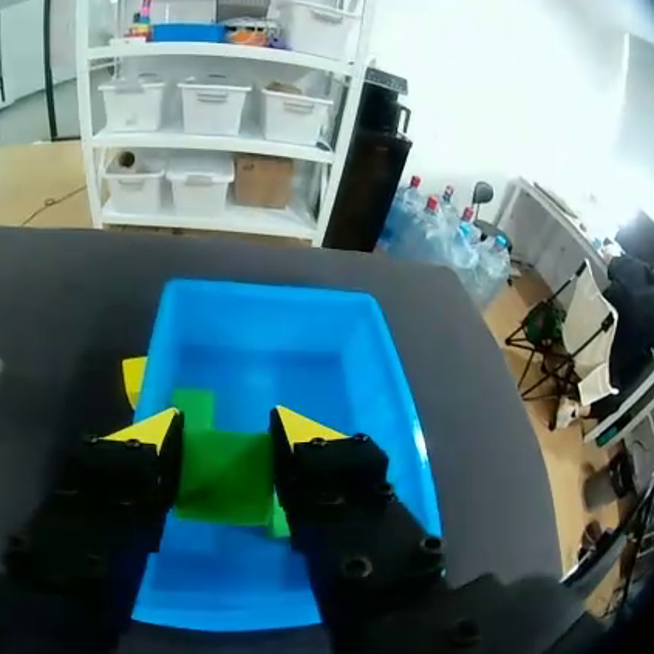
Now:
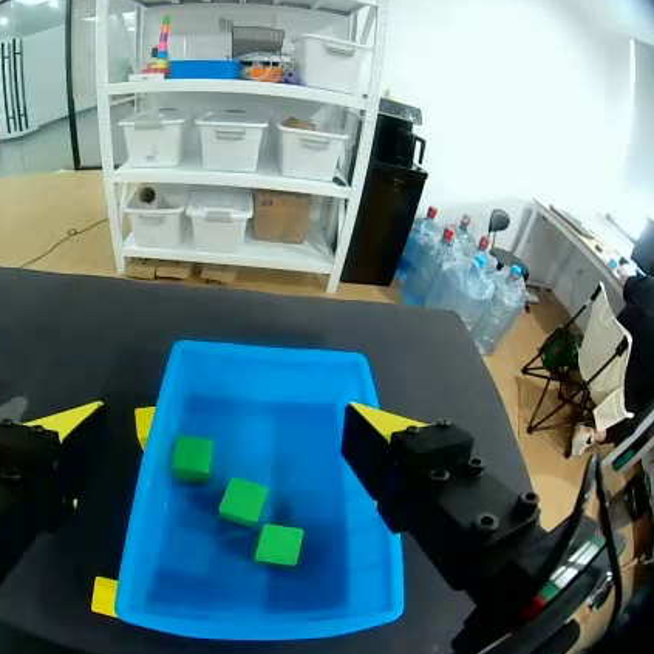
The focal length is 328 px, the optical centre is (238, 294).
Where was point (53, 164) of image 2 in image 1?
[30, 136]
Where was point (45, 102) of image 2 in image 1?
[22, 75]
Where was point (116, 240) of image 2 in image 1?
[94, 206]
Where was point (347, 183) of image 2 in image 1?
[330, 148]
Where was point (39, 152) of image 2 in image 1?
[16, 125]
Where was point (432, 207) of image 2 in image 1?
[415, 177]
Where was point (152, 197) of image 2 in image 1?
[131, 161]
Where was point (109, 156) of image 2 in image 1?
[87, 123]
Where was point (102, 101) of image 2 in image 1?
[82, 66]
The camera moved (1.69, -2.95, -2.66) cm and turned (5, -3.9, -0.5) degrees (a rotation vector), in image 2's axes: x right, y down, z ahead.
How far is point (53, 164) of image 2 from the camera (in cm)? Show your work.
Same point in image 1: (30, 136)
Lens distortion: too large to triangulate
Estimated depth ≈ 300.3 cm
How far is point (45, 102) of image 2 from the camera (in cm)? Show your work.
Same point in image 1: (22, 75)
Lens distortion: too large to triangulate
Estimated depth ≈ 255.4 cm
